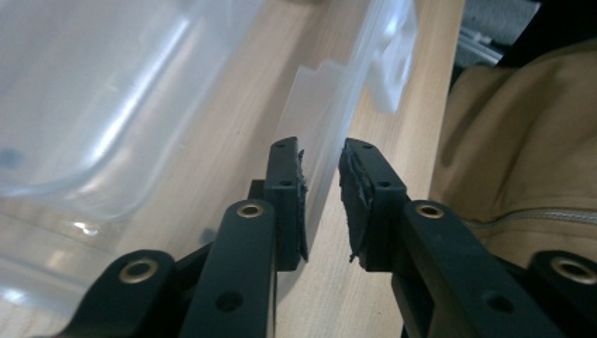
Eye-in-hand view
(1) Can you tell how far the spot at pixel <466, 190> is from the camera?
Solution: 10.0 in
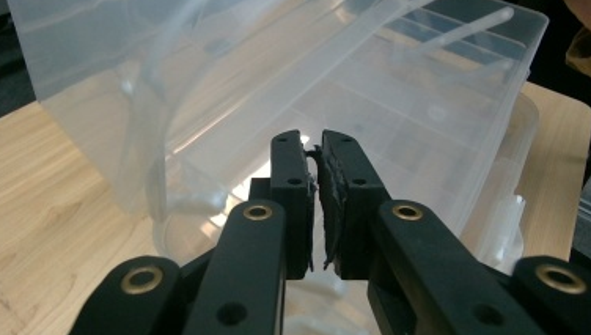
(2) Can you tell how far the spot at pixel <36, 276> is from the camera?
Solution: 11.2 in
